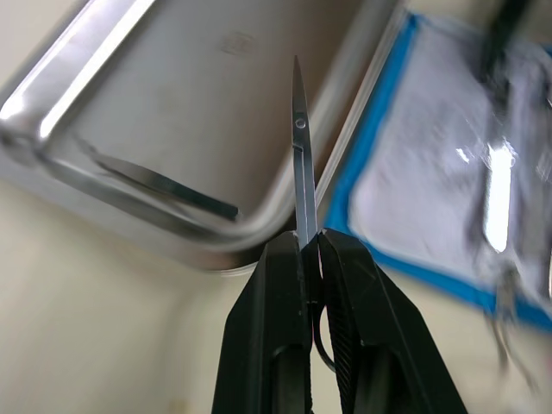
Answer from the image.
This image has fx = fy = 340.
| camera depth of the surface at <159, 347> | 0.170 m |
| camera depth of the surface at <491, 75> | 0.204 m |
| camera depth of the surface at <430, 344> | 0.060 m |
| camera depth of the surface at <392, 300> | 0.066 m |
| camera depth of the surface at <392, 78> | 0.209 m |
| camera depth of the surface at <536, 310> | 0.153 m |
